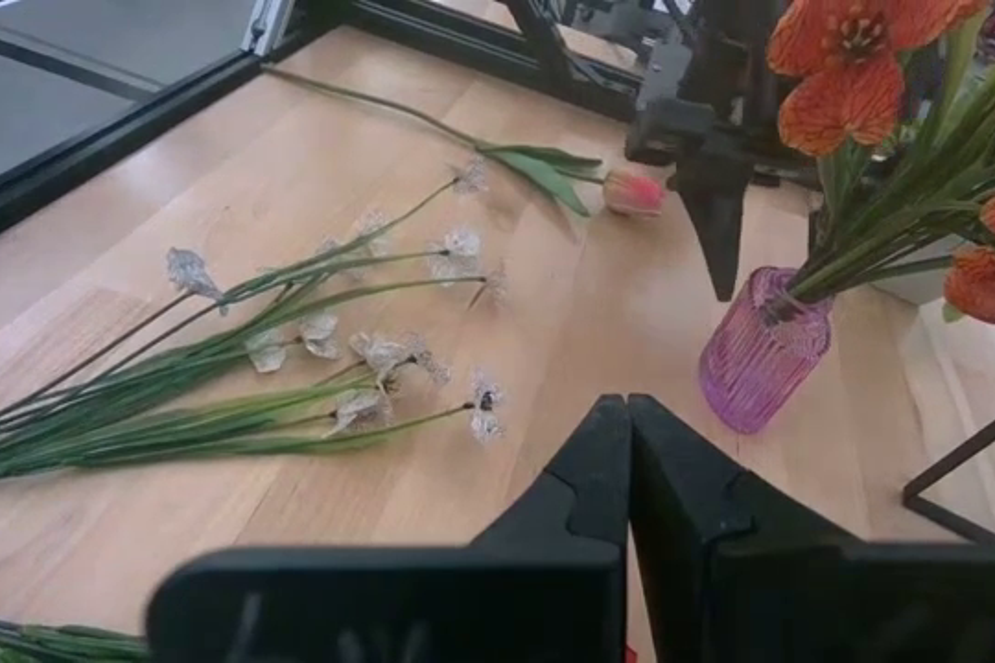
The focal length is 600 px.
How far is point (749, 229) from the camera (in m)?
0.49
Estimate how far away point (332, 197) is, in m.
0.38
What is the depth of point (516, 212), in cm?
42.0
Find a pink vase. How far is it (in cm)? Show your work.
Pixel: (760, 360)
Edge pixels: (724, 320), (802, 378)
Apparent size = √((802 - 724)² + (378 - 320)²) = 97 px
True size ≈ 4.8 cm
Distance from the camera = focal length × true size / apparent size = 600 × 4.8 / 97 = 29.7 cm
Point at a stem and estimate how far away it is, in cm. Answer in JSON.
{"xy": [304, 81], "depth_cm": 47.0}
